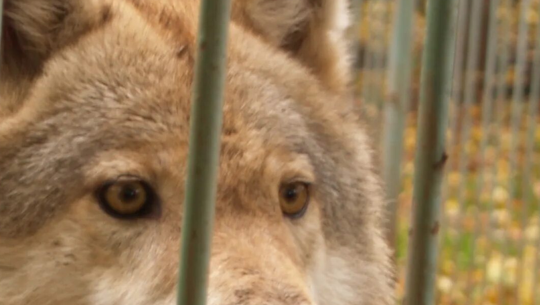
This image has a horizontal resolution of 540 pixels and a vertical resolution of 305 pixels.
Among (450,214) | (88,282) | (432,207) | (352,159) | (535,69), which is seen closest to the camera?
(432,207)

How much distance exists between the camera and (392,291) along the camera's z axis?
3299 millimetres

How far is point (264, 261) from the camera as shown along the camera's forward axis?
2429 millimetres

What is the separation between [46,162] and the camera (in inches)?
109

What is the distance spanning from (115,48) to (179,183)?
511 millimetres

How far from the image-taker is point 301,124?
3095 mm

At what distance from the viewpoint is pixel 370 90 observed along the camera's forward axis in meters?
7.03

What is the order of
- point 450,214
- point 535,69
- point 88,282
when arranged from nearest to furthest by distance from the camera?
point 88,282, point 535,69, point 450,214

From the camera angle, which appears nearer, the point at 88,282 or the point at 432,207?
the point at 432,207

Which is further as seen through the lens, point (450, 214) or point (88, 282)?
point (450, 214)

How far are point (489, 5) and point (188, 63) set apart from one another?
3.94 metres

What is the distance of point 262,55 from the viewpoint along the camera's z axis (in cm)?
323

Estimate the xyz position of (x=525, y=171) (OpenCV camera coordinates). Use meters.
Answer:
(1.39, 0.11, 6.33)

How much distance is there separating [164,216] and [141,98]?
37 cm

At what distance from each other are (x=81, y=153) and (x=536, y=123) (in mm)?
4213

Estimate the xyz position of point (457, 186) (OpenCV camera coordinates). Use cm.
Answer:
(131, 24, 804)

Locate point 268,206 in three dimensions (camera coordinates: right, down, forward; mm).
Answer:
(-5, 130, 2737)

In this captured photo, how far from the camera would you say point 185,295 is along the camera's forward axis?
1442mm

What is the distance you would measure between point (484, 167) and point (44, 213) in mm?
4365

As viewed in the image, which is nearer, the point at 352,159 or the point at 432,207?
the point at 432,207

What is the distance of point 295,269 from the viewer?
254 cm

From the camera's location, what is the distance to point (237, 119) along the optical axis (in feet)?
9.37

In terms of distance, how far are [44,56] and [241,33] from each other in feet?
1.92
